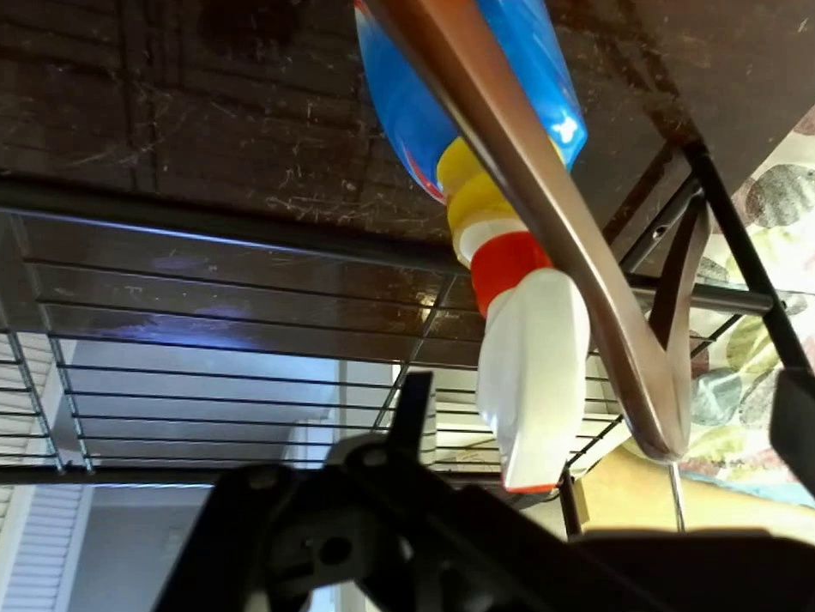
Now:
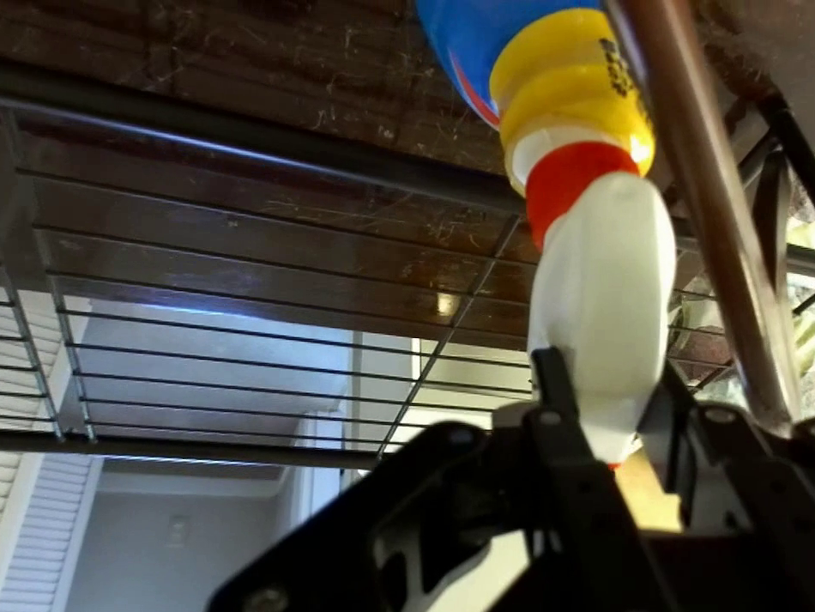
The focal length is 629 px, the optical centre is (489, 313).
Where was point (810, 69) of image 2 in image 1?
[724, 118]
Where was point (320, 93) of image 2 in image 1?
[287, 154]
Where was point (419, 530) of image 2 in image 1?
on the gripper
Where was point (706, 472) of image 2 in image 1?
on the gripper
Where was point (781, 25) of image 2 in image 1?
[693, 84]
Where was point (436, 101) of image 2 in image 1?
[392, 158]
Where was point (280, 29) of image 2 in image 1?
[248, 105]
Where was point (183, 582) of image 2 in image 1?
hidden
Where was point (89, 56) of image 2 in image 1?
[78, 133]
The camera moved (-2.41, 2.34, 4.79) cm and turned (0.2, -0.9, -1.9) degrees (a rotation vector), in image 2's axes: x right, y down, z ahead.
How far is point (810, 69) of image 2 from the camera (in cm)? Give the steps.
Same point in image 1: (724, 118)
Lens distortion: small
Without the rotation = (724, 118) rotated by (-0.2, 0.9, 1.9) degrees = (741, 127)
Disparity in x = 741 − 810 = -69 px
Pixels from centre = 741 − 489 = 252 px
Depth = (focal length × move right − pixels from centre × move ahead) / disparity = (629 × (-2.41) − 252 × 4.79) / (-69) = (-1515.89 − 1207.08) / (-69) = -2722.97 / (-69) = 39.5 cm
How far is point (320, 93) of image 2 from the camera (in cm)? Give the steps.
Same point in image 1: (287, 154)
Lens distortion: small
Without the rotation = (287, 154) rotated by (-0.2, 0.9, 1.9) degrees = (303, 151)
Disparity in y = 151 − 93 = 58 px
Pixels from centre = 151 − 313 = -162 px
Depth = (focal length × move down − pixels from centre × move ahead) / disparity = (629 × 2.34 − (-162) × 4.79) / 58 = (1471.86 − (-775.98)) / 58 = 2247.84 / 58 = 38.8 cm
